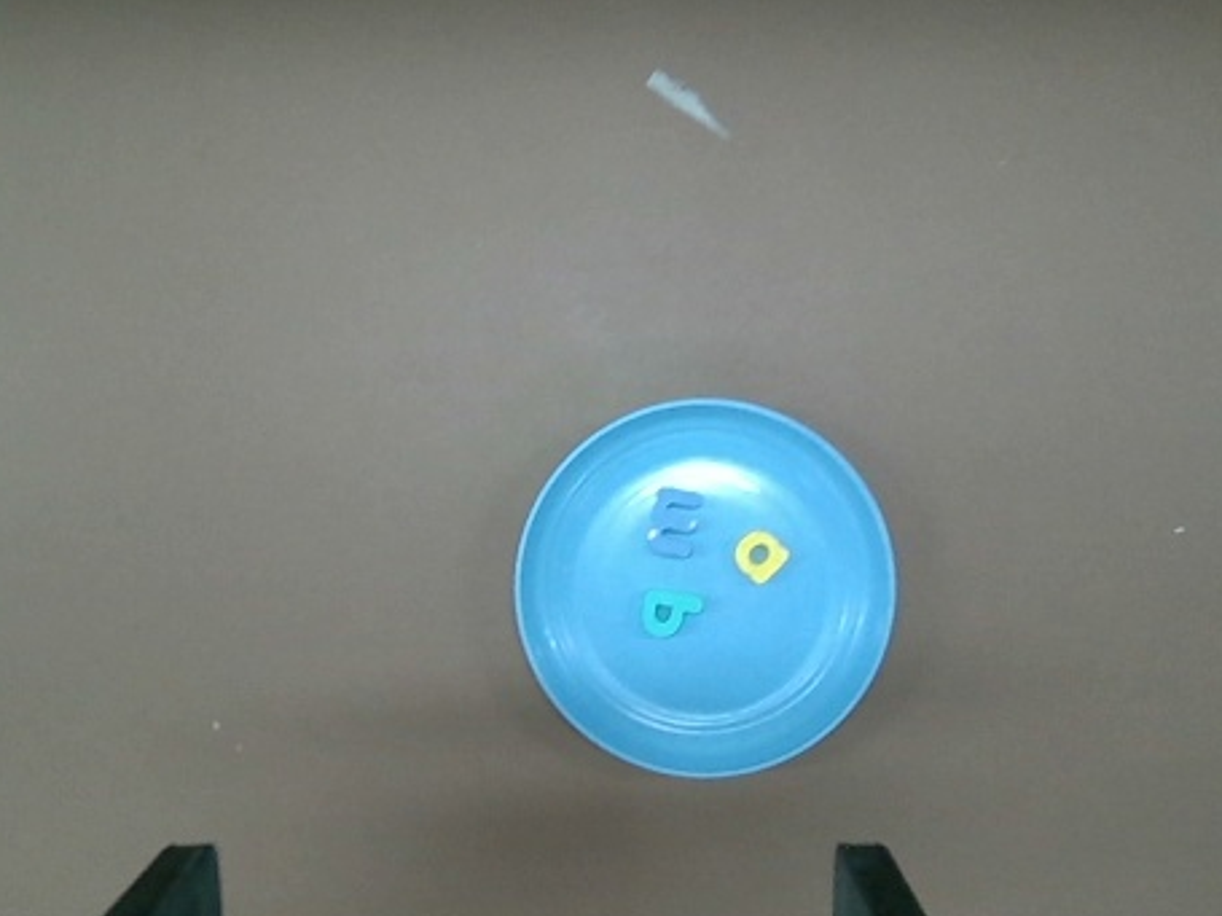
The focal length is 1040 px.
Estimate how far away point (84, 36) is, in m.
0.580
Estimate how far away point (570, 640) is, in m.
0.558
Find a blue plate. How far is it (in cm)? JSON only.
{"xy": [705, 557], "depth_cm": 56.0}
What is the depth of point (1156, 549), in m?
0.561
